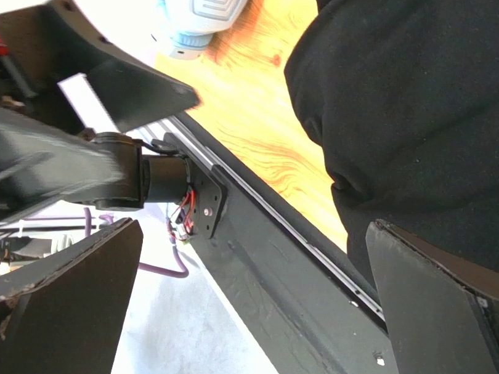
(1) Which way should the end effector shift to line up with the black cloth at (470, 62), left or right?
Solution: Right.
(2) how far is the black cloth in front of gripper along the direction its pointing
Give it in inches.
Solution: Around 3.7 inches.
